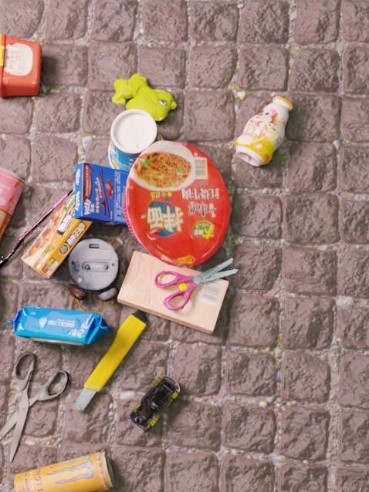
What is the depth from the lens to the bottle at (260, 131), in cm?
111.8
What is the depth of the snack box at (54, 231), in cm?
112.7
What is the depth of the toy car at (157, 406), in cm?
109.1
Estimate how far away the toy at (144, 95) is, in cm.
116.1
